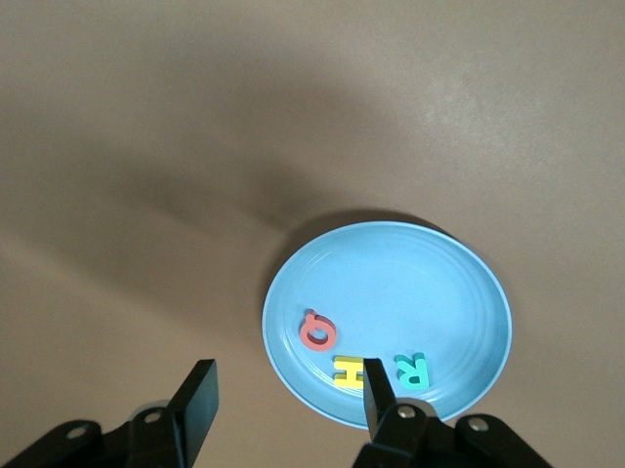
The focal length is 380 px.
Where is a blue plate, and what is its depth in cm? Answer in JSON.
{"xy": [400, 288], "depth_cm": 30.7}
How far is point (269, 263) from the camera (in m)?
0.321
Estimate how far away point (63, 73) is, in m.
0.290
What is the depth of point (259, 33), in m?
0.263
